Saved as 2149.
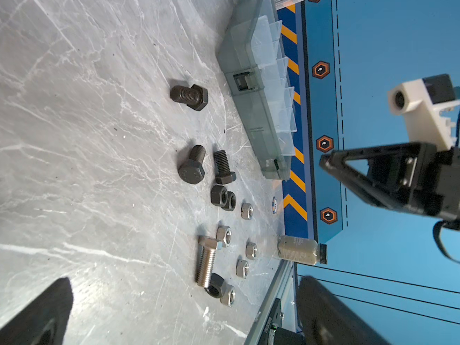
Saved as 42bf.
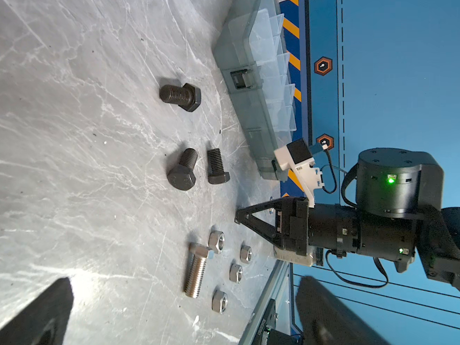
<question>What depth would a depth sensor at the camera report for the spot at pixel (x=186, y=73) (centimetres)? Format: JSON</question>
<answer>{"estimate_cm": 24.6}</answer>
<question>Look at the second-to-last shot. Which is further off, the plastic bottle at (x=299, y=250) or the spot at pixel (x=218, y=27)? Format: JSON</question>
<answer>{"estimate": "plastic bottle at (x=299, y=250)"}</answer>
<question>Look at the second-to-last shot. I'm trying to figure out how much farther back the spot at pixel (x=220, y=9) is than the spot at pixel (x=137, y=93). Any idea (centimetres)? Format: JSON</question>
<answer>{"estimate_cm": 15.7}</answer>
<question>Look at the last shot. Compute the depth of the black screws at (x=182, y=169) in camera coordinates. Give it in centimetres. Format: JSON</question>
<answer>{"estimate_cm": 21.8}</answer>
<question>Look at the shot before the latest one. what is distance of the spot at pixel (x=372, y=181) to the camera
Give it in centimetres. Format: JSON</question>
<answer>{"estimate_cm": 28.9}</answer>
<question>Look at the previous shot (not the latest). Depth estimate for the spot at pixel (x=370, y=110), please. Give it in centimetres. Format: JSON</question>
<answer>{"estimate_cm": 69.2}</answer>
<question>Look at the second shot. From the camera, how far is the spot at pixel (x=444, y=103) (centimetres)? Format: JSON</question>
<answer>{"estimate_cm": 63.6}</answer>
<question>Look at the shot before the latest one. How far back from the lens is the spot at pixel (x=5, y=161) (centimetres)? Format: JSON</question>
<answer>{"estimate_cm": 10.0}</answer>
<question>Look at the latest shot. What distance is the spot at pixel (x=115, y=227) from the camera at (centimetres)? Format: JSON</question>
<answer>{"estimate_cm": 16.6}</answer>
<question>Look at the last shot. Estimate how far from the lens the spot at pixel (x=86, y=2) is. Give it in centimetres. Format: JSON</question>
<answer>{"estimate_cm": 13.5}</answer>
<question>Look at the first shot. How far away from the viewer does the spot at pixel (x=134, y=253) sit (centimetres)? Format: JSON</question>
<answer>{"estimate_cm": 18.3}</answer>
